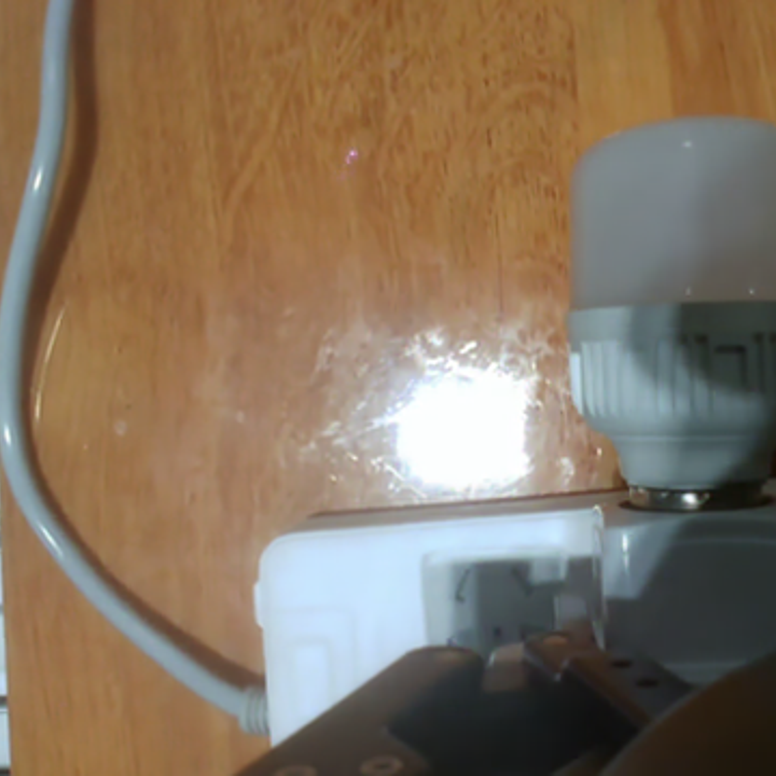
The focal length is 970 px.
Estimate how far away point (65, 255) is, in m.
0.272
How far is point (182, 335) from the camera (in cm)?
27.0
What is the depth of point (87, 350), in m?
0.271
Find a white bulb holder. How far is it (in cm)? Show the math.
Position in the image: (697, 315)
Edge pixels: (696, 119), (696, 490)
Apparent span = 490 - 119 = 371 px
True span ≈ 6.7 cm
Distance = focal length · true span / apparent span = 970 · 6.7 / 371 = 17.5 cm
